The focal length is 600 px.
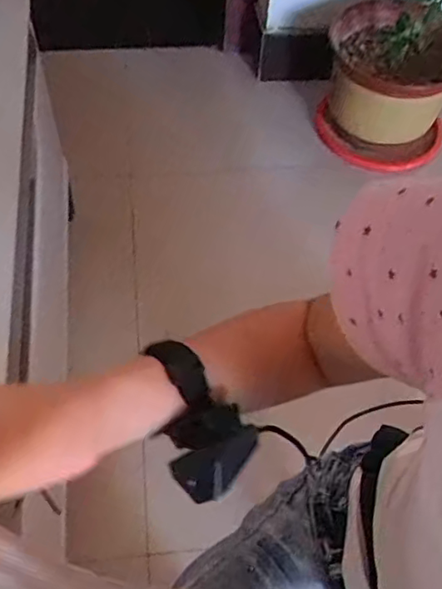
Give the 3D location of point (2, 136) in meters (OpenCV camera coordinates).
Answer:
(-0.380, -0.276, 1.059)

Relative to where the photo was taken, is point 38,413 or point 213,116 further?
point 213,116

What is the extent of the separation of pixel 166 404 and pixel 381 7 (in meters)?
1.157

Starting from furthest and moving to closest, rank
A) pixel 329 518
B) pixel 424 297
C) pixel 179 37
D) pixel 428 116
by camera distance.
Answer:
pixel 179 37
pixel 428 116
pixel 329 518
pixel 424 297

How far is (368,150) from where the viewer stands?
4.450ft

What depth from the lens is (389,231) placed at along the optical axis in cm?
27.8

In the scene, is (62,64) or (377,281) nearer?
(377,281)

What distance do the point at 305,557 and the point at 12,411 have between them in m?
0.322

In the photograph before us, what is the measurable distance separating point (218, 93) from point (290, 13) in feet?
0.800

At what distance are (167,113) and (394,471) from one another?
1.181m

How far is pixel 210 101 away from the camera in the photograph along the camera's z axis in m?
1.431

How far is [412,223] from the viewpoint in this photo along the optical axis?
0.270m

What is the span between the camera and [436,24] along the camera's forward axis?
45.61 inches

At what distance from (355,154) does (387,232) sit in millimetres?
1142

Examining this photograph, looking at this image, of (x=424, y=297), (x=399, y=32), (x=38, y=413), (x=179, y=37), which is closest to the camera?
(x=424, y=297)

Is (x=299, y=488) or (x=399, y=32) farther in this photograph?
(x=399, y=32)

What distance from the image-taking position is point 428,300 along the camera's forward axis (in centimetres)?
26.9

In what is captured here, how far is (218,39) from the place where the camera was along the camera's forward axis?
5.256 ft

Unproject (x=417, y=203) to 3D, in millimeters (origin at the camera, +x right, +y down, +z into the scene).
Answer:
(88, -41, 271)

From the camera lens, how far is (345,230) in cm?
29.8

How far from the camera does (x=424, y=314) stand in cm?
27.4

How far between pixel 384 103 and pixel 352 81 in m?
0.076

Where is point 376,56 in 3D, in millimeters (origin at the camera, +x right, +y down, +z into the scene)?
(302, -463, 1192)
